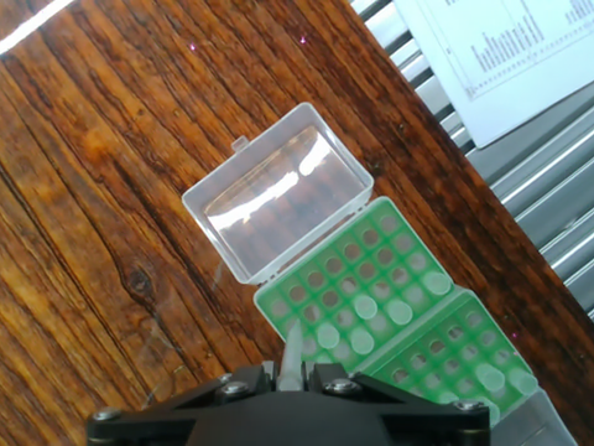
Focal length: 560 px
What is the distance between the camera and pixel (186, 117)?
Around 517 mm
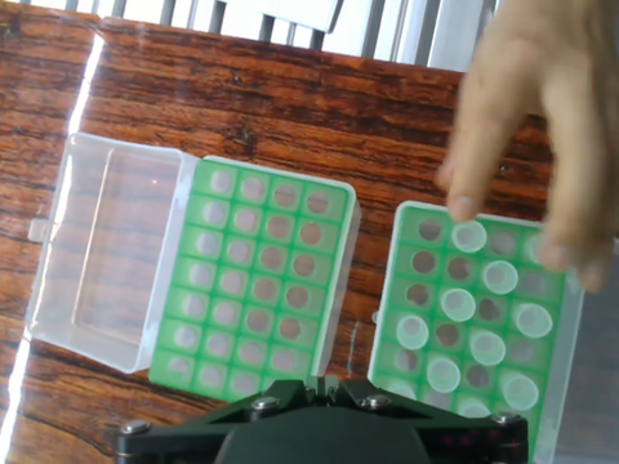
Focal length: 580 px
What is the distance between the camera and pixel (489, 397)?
Around 279 mm
